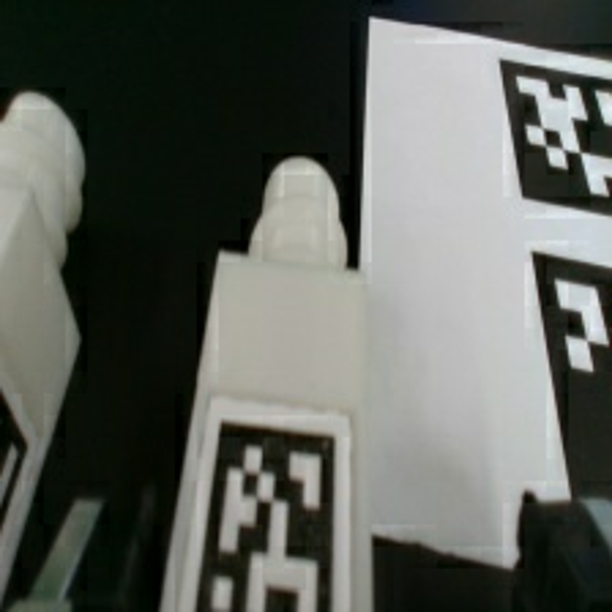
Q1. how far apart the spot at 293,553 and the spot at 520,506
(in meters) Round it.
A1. 0.06

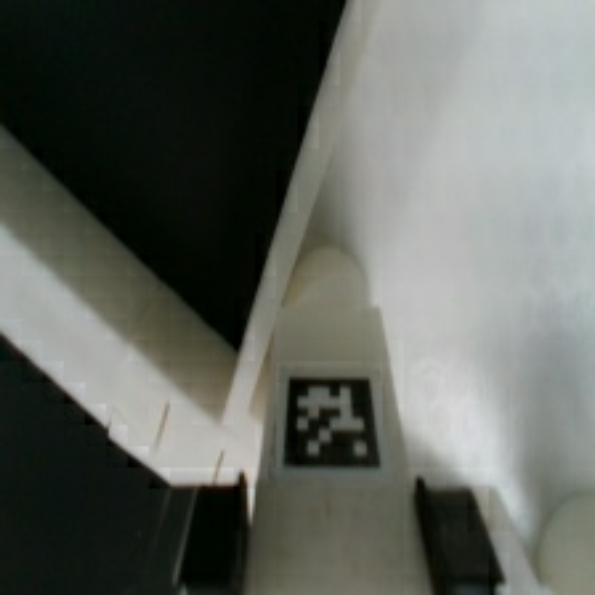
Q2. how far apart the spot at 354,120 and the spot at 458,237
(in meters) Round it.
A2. 0.04

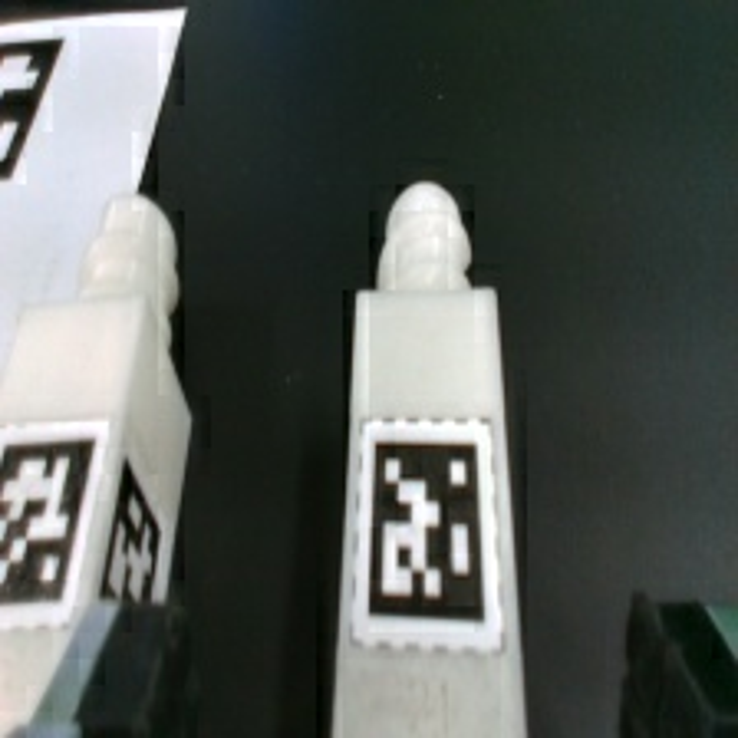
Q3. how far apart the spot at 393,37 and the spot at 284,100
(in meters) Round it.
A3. 0.04

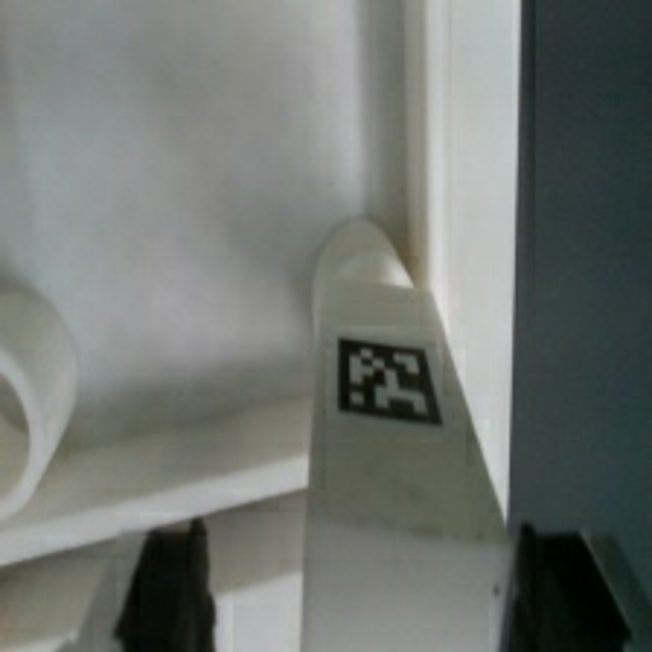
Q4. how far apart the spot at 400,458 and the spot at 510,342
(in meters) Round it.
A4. 0.08

